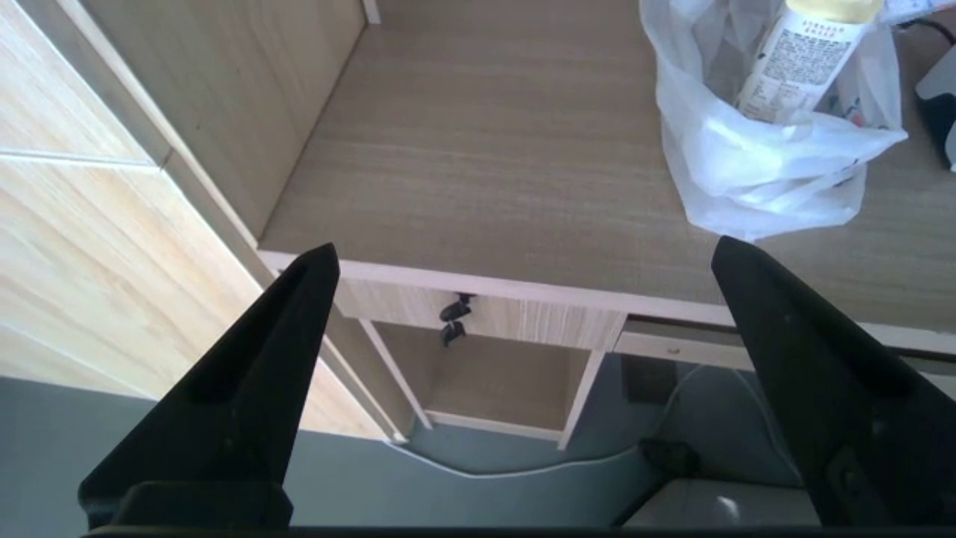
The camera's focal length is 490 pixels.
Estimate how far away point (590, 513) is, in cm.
88.1
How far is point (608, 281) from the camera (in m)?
0.365
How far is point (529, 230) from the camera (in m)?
0.392
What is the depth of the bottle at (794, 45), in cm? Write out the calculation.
Real span ≈ 5.9 cm
Opposite edges: (769, 28), (837, 74)
Apparent span = √((837 − 769)² + (74 − 28)²) = 82 px
Distance from the camera = focal length × real span / apparent span = 490 × 5.9 / 82 = 35.3 cm
